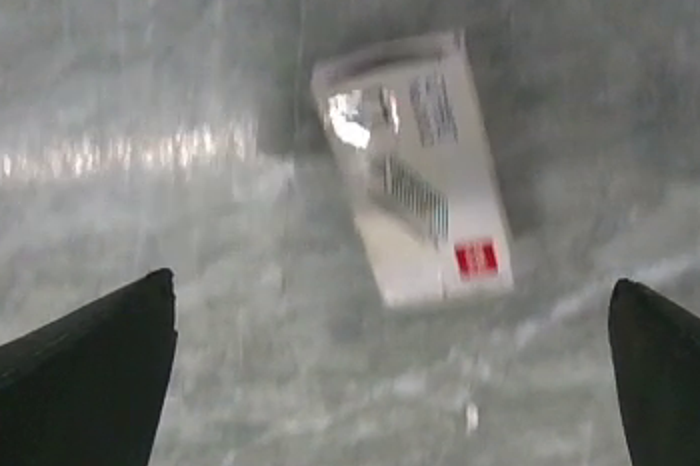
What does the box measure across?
3 centimeters.
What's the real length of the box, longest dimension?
6 centimeters.
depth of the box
16 centimeters.
